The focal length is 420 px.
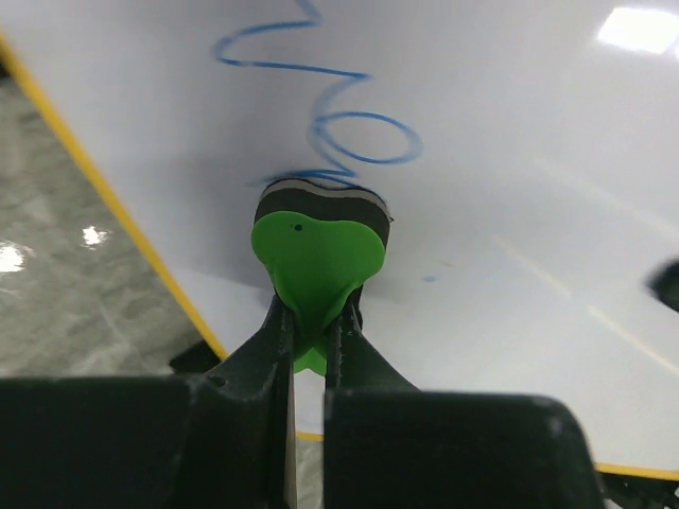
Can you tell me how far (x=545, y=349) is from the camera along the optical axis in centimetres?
14.7

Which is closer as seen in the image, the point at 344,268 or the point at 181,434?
the point at 181,434

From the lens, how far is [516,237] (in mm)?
118

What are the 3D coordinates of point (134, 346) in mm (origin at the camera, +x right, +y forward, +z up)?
(-98, 198, -43)

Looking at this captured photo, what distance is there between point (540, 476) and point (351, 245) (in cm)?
8.3

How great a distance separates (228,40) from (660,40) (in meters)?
0.092

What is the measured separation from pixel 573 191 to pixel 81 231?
0.174m

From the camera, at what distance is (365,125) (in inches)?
4.15

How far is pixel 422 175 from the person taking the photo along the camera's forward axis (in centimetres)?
11.1

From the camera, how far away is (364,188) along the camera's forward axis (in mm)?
118

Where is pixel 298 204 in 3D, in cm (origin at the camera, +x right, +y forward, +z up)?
(-1.0, 10.8, 1.4)

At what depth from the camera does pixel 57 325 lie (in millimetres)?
175

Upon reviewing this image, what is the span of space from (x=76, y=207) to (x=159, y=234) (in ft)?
0.136

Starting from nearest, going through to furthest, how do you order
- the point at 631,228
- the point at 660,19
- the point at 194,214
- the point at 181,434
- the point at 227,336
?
the point at 181,434, the point at 660,19, the point at 631,228, the point at 194,214, the point at 227,336

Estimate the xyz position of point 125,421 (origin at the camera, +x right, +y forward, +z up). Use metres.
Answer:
(-0.016, 0.031, -0.012)

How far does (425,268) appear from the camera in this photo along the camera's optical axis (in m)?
0.132

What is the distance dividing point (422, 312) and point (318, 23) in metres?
0.096

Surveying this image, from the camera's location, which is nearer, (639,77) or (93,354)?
(639,77)

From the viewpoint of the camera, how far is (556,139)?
0.321 ft

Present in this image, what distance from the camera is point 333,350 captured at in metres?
0.098

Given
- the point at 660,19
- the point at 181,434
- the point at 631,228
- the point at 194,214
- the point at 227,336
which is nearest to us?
the point at 181,434

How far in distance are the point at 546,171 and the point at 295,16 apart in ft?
0.232
